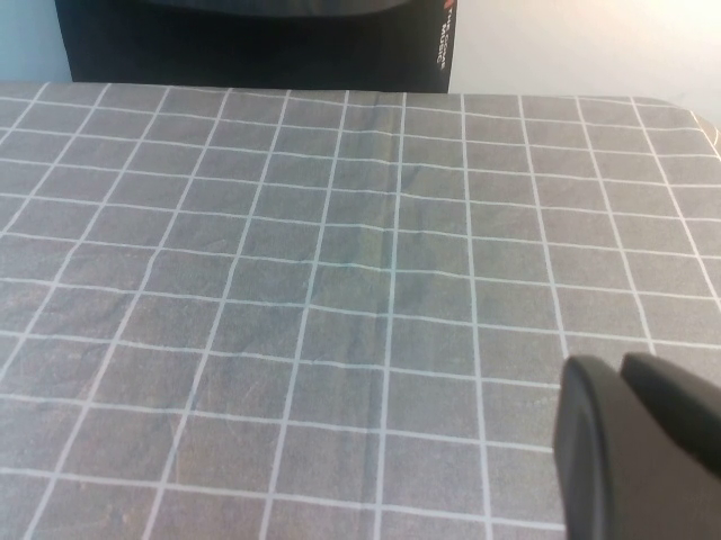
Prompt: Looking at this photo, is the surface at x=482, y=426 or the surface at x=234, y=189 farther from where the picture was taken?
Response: surface at x=234, y=189

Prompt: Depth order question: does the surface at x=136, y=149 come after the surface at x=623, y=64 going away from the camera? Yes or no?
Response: no

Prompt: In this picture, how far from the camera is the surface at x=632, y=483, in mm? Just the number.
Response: 80

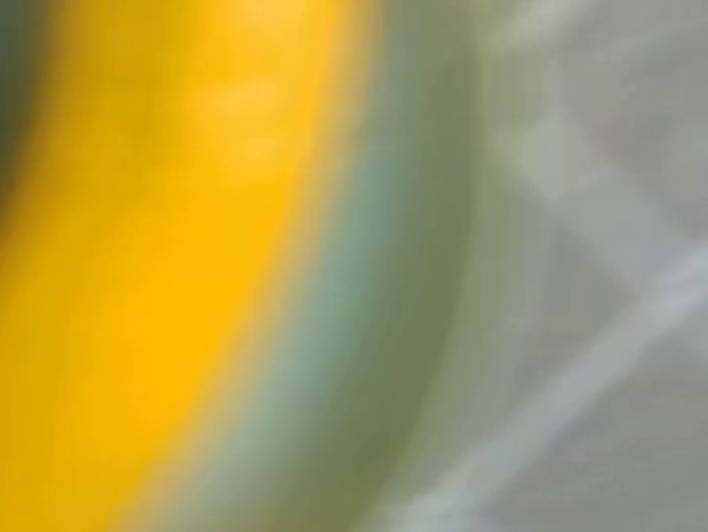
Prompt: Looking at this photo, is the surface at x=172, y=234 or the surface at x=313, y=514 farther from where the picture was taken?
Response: surface at x=313, y=514

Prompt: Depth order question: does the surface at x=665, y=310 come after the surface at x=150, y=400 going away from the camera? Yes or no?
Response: yes

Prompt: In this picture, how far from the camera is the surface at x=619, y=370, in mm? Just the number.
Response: 223

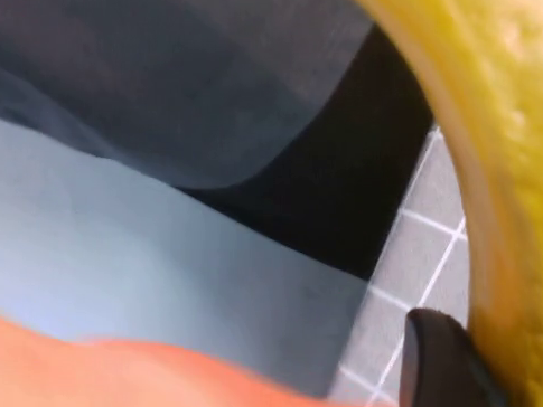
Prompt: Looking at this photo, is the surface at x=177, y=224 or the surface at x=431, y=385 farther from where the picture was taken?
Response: surface at x=177, y=224

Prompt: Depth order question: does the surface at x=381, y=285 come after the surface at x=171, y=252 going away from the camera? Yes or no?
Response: no

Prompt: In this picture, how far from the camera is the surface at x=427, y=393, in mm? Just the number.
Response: 81

